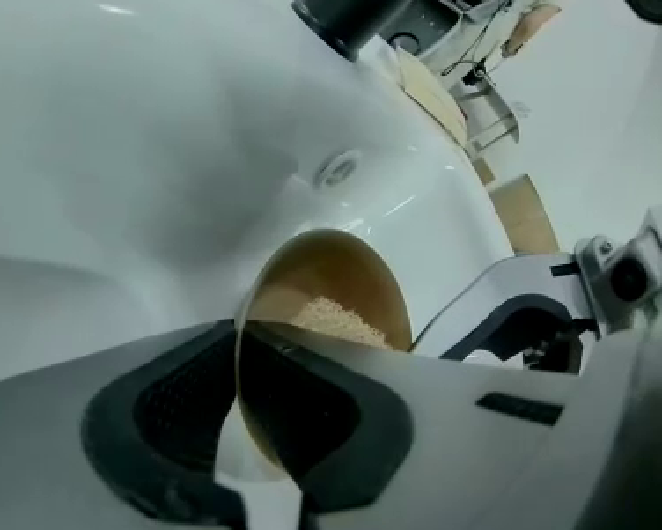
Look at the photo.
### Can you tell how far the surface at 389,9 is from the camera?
9.3 cm.

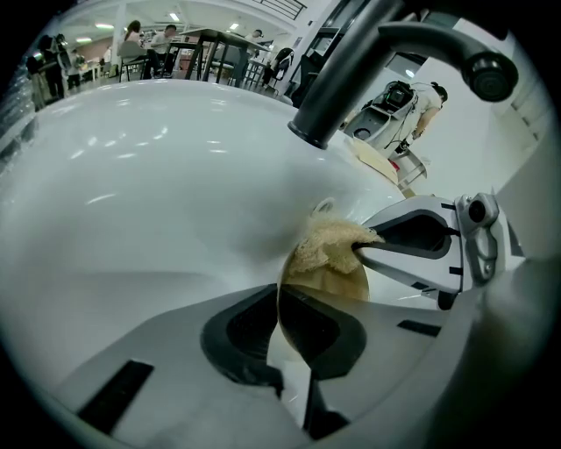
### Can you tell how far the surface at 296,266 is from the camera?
11.6 cm.

